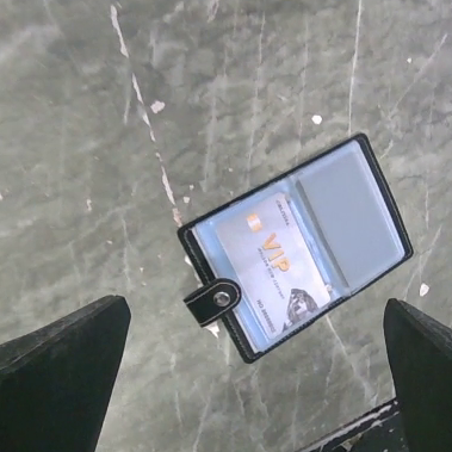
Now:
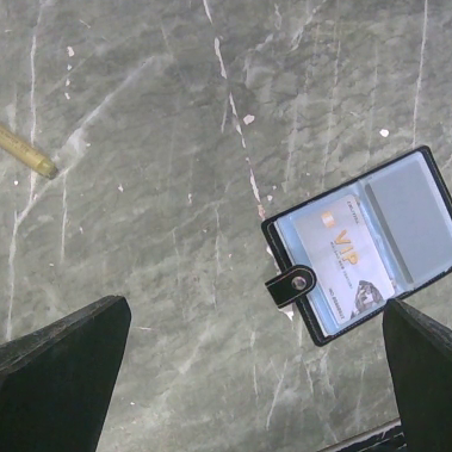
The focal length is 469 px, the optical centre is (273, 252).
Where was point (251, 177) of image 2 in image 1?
[163, 175]
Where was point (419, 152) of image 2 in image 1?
[355, 141]
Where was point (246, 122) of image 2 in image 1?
[154, 110]
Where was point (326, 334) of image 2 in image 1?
[256, 350]
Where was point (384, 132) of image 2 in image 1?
[317, 119]
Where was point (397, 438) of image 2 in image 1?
[336, 450]
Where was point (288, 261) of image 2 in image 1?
[209, 272]
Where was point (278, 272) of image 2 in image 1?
[199, 285]
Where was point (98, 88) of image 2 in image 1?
out of view
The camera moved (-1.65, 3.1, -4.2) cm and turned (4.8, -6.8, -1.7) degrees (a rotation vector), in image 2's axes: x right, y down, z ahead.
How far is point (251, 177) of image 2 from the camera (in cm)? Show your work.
Same point in image 1: (163, 175)
Lens distortion: small
With the camera's turn undone = (163, 175) rotated by (-4.8, 6.8, 1.7) degrees = (223, 214)
Disparity in y = 214 − 177 = 37 px
Pixels from centre = 214 − 252 = -38 px
Depth = (focal length × move down − pixels from centre × move ahead) / disparity = (469 × 3.1 − (-38) × (-4.2)) / 37 = (1453.9 − 159.6) / 37 = 1294.3 / 37 = 35.0 cm
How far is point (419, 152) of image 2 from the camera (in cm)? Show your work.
Same point in image 1: (355, 141)
Lens distortion: small
With the camera's turn undone = (355, 141) rotated by (-4.8, 6.8, 1.7) degrees = (415, 183)
Disparity in y = 183 − 152 = 31 px
Pixels from centre = 183 − 252 = -69 px
Depth = (focal length × move down − pixels from centre × move ahead) / disparity = (469 × 3.1 − (-69) × (-4.2)) / 31 = (1453.9 − 289.8) / 31 = 1164.1 / 31 = 37.6 cm
